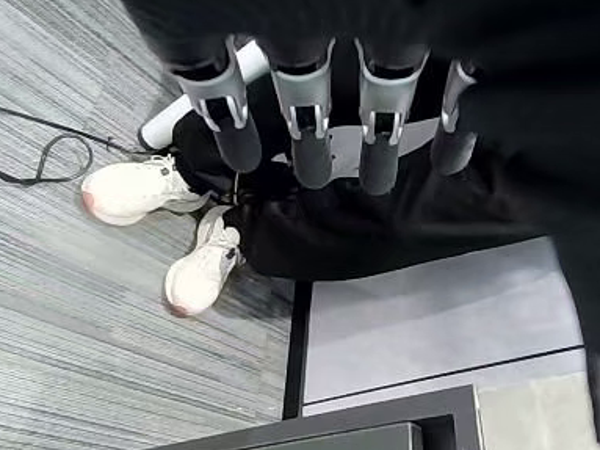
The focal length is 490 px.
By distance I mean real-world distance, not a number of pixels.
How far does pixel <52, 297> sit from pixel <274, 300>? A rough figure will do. Approximately 0.43 m
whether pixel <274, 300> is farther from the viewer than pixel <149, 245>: Yes
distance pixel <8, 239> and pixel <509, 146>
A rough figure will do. Approximately 0.76 m
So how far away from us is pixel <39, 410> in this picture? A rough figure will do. Approximately 0.65 m
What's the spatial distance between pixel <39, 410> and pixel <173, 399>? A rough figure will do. Approximately 0.19 m
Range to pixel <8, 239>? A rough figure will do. Approximately 0.70 m
